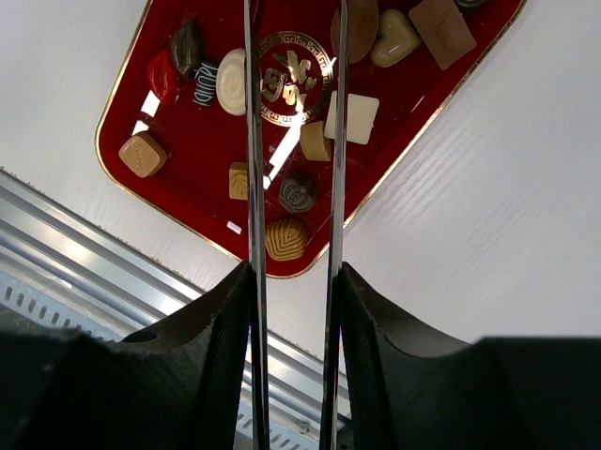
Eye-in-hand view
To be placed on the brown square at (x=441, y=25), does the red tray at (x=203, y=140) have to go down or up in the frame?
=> Up
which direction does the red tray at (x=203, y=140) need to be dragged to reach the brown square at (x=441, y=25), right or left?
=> Right
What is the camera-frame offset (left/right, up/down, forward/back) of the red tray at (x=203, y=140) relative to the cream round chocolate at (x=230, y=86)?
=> 2.3 cm left, 2.6 cm down, 2.7 cm forward
